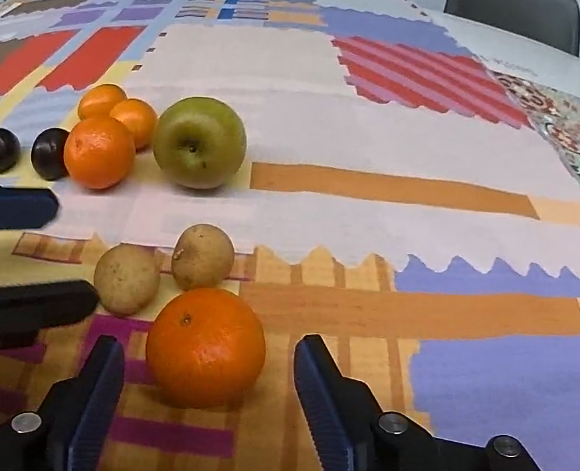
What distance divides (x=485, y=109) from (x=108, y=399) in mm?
383

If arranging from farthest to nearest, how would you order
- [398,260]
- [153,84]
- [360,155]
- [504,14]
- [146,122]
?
[504,14] → [153,84] → [360,155] → [146,122] → [398,260]

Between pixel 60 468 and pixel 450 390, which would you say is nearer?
pixel 60 468

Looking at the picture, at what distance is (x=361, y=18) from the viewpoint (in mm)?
510

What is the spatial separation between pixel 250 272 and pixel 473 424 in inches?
4.63

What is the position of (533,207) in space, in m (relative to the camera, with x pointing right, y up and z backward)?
(0.170, 0.018, -0.247)

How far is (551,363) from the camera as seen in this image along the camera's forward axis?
0.16 metres

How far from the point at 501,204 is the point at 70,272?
10.01 inches

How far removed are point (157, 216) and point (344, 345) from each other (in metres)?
0.11

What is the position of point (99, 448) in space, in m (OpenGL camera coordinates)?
(-0.041, -0.050, -0.077)

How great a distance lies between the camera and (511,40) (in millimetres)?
604

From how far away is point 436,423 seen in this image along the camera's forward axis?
0.462ft

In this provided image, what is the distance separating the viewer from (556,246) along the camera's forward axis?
0.731 ft

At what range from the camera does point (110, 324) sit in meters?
0.15

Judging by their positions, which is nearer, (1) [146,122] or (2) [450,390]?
(2) [450,390]

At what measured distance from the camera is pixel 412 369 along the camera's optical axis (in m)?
0.16

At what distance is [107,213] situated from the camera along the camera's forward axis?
195 millimetres

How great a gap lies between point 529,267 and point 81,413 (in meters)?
0.23

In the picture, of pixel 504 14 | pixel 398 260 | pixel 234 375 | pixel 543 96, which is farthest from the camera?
pixel 504 14

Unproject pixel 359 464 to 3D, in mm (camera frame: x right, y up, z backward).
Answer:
(16, -45, -73)

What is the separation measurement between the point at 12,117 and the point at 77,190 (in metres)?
0.13

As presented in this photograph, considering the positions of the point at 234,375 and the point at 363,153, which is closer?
the point at 234,375

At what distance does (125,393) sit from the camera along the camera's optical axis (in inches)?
5.24
